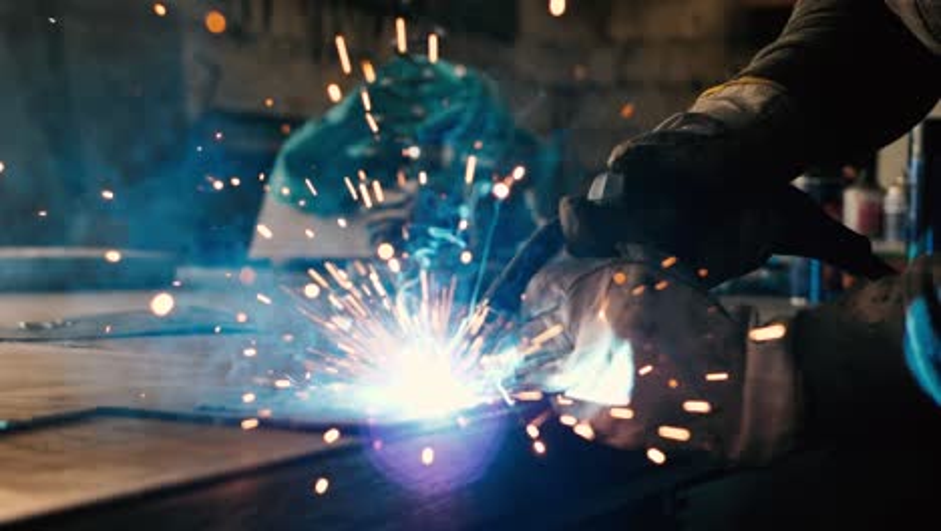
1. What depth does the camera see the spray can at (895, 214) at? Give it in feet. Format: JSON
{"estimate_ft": 11.4}
